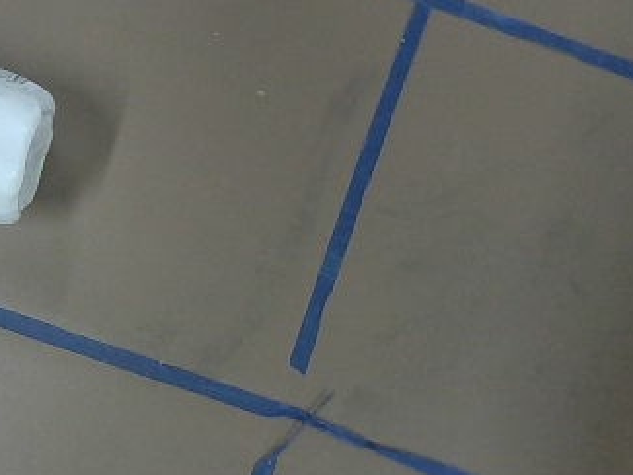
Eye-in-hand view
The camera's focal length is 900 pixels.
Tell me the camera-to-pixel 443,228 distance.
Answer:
50 cm
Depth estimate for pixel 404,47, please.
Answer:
50 cm
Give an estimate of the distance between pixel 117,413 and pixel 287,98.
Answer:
19 cm
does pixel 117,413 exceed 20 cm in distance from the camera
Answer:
yes
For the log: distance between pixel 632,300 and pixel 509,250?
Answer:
7 cm
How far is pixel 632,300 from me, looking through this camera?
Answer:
51 cm
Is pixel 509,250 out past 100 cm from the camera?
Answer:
no
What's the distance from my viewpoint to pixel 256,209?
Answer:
48 cm
